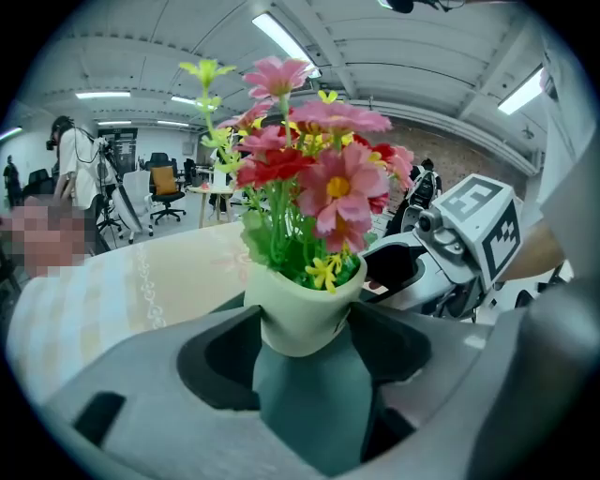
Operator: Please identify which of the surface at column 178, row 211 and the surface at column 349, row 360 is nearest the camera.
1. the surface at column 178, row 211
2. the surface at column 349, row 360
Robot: 2. the surface at column 349, row 360
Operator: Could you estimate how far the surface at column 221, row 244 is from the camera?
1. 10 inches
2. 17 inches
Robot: 1. 10 inches
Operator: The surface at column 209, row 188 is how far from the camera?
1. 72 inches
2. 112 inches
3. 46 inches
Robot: 3. 46 inches
